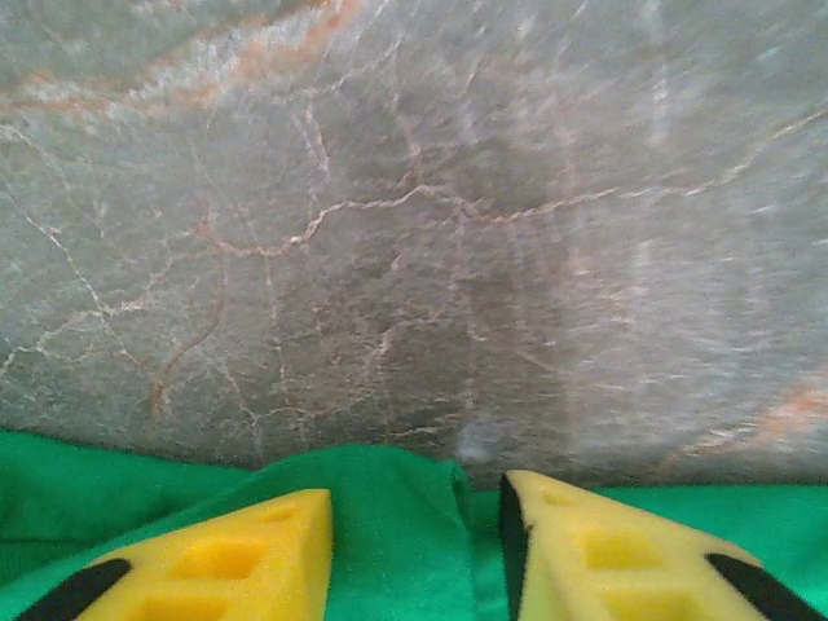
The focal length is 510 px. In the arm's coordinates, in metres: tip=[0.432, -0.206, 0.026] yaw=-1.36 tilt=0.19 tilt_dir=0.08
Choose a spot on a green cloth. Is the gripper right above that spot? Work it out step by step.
Green cloth: pixel (418, 549)
Spot straight below the gripper: (414, 500)
Gap right in the image ~ 0.001 m
Gap up in the image ~ -0.004 m
Image right, in the arm's axes = (cos(yaw), sin(yaw)) = (cos(-1.36), sin(-1.36)) = (0.209, -0.978)
Image up, in the arm's axes = (-sin(yaw), cos(yaw)) = (0.978, 0.209)
Move = gap right * image right + gap up * image up = 0.001 * (0.209, -0.978) + (-0.004) * (0.978, 0.209) = (-0.004, -0.002) m
Goal = tip + move = (0.432, -0.206) + (-0.004, -0.002) = (0.428, -0.208) m
Distance to move = sqrt((-0.004)**2 + (-0.002)**2) = 0.004 m
Lined up (within 0.02 m)? 0.004 < 0.02, so yes
